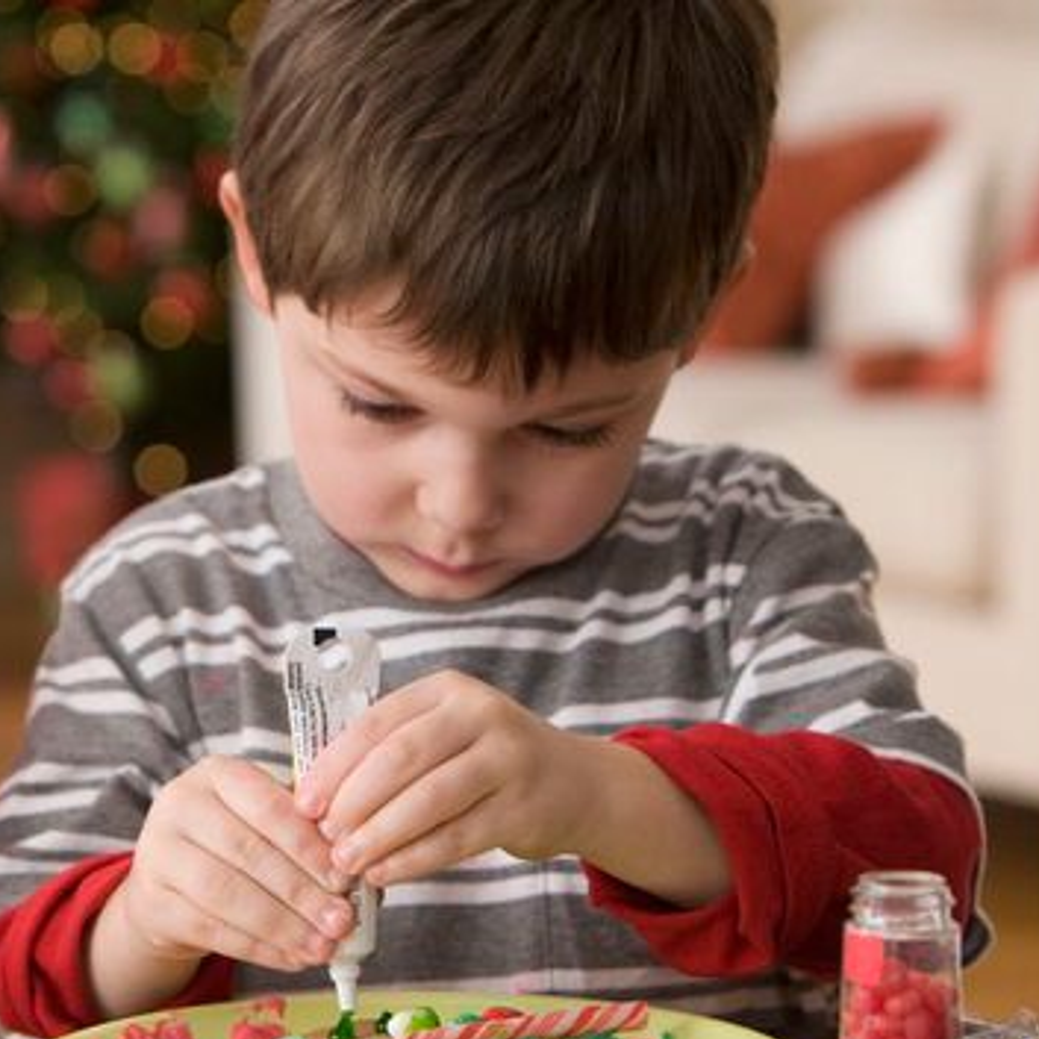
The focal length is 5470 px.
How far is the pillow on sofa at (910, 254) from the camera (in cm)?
493.4
